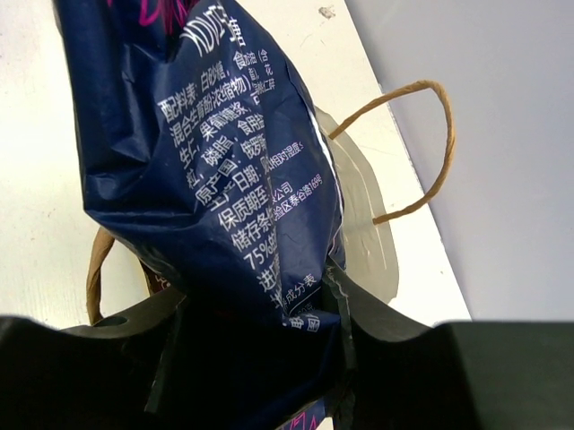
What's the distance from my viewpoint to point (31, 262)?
40.3 cm

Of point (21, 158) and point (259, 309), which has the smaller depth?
Point (259, 309)

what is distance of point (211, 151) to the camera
7.9 cm

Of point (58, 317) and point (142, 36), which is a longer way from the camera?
Point (58, 317)

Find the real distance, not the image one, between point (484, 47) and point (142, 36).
52.5 cm

